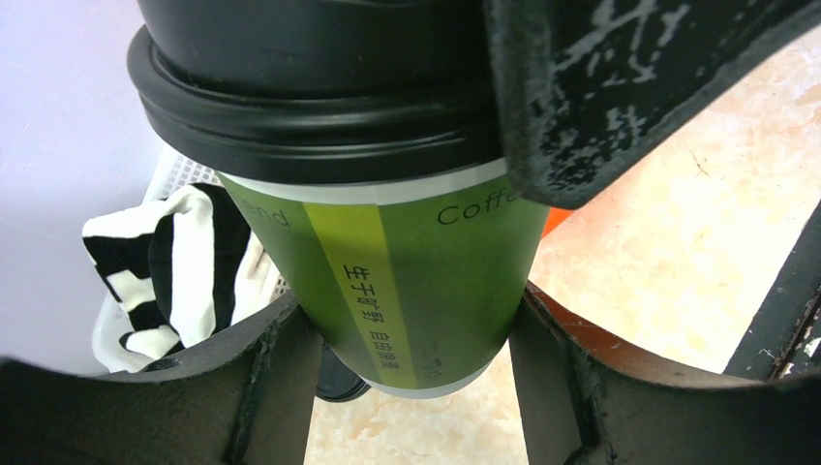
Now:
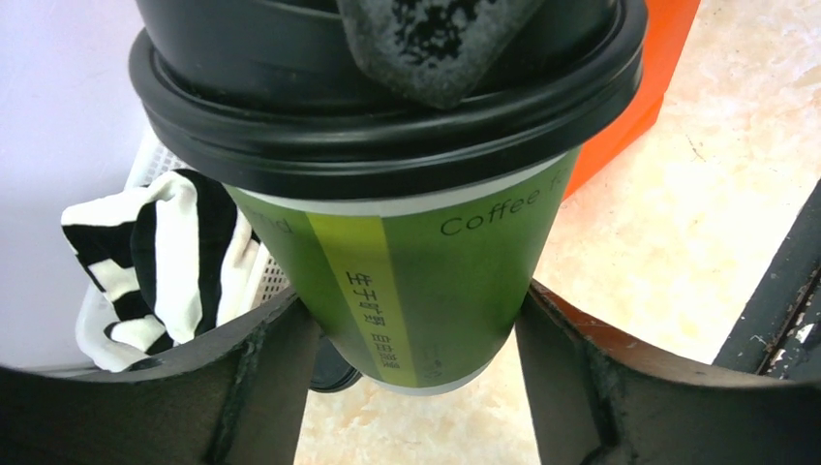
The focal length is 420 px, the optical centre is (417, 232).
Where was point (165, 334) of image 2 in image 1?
[178, 343]
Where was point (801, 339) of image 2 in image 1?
[809, 353]
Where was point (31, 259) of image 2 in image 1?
[52, 269]
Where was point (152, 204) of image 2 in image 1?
[170, 217]
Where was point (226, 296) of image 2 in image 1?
[239, 307]
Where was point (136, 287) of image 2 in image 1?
[152, 297]
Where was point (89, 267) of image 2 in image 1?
[107, 278]
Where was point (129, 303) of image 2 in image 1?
[144, 314]
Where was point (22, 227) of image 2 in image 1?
[45, 238]
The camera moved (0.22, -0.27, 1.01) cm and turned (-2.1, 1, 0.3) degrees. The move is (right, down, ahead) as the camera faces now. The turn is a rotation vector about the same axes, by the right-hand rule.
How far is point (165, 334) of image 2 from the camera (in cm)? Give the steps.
In image 1: (178, 343)
Lens distortion: small
Corrected for the turn = (178, 343) rotated by (2.1, -1, -0.3) degrees = (171, 329)
Shift in x = 171 - 165 = 6 px, too small to triangulate
Depth ~ 52.2 cm
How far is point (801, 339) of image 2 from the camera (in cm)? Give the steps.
In image 1: (809, 353)
Lens distortion: small
Corrected for the turn = (809, 353) rotated by (2.1, -1, -0.3) degrees = (792, 333)
Shift in x = 792 - 801 = -9 px, too small to triangulate
Depth ~ 34.0 cm
